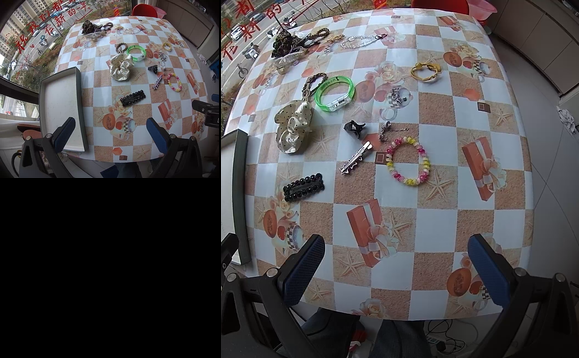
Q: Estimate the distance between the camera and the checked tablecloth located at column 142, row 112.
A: The distance between the lens and the checked tablecloth located at column 142, row 112 is 0.252 m.
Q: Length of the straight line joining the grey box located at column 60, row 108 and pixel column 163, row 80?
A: The actual distance between the grey box located at column 60, row 108 and pixel column 163, row 80 is close to 0.409 m.
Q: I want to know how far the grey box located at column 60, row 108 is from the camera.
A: The z-distance from the camera to the grey box located at column 60, row 108 is 0.289 m.
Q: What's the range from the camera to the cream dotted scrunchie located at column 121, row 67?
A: In this image, the depth of the cream dotted scrunchie located at column 121, row 67 is roughly 0.266 m.
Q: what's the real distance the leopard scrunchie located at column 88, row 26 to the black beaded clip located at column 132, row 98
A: A string stretched from the leopard scrunchie located at column 88, row 26 to the black beaded clip located at column 132, row 98 would measure 0.448 m.
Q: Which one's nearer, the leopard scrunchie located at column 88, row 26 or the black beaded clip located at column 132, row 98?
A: Weighing the leopard scrunchie located at column 88, row 26 against the black beaded clip located at column 132, row 98 for camera distance, the nearer is the black beaded clip.
